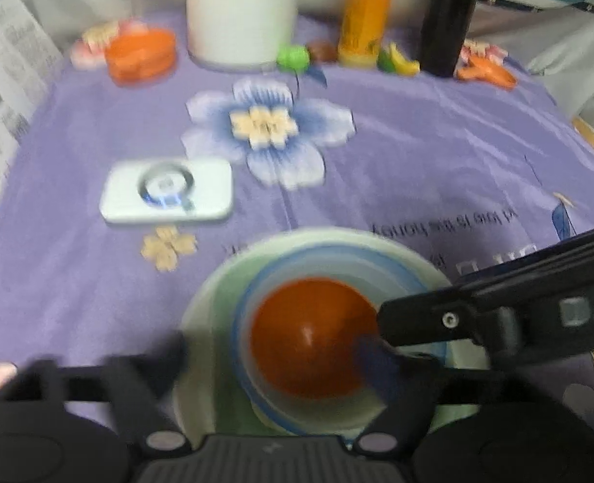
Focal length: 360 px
Could you figure out which of the spot at x=61, y=47 and the spot at x=468, y=17 is farther away?
The spot at x=61, y=47.
Measure the straight-line distance from the spot at x=339, y=12 to the spot at x=61, y=47.
Roughly 48.0 centimetres.
Estimate the camera's range to the spot at x=279, y=280.
Roughly 16.8 centimetres.
Give the depth of the spot at x=100, y=356 relative to the camera.
Roughly 19.6 centimetres.
Tell me whether the spot at x=339, y=12 is closer to the camera than the spot at x=144, y=88.
No.
How far are the spot at x=204, y=175 and the spot at x=144, y=88 from each other?
Roughly 19.3 centimetres.
Could you work out the distance between the spot at x=100, y=356 and the spot at x=468, y=17?
Roughly 57.7 centimetres.
